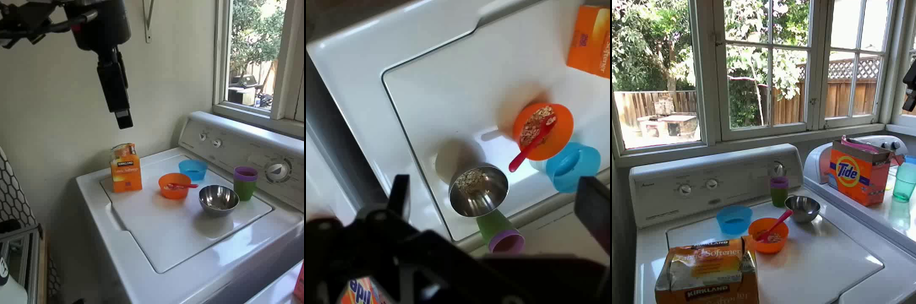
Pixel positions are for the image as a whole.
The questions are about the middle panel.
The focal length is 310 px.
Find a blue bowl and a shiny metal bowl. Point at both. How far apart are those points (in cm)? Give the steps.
Blue bowl: pixel (578, 168), depth ≈ 69.0 cm
Shiny metal bowl: pixel (484, 203), depth ≈ 65.0 cm
Gap across the image ≈ 22.8 cm
Depth gap = 69.0 - 65.0 = 4.0 cm
Straight-line distance = √(gap across the image² + depth gap²) = √(22.8² + 4.0²) = 23.1 cm
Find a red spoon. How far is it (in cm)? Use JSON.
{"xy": [532, 144], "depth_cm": 61.8}
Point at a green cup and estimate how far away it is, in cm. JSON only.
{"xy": [492, 223], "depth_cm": 67.8}
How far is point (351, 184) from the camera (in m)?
0.636
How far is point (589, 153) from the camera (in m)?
0.671
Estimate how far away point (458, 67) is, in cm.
53.5
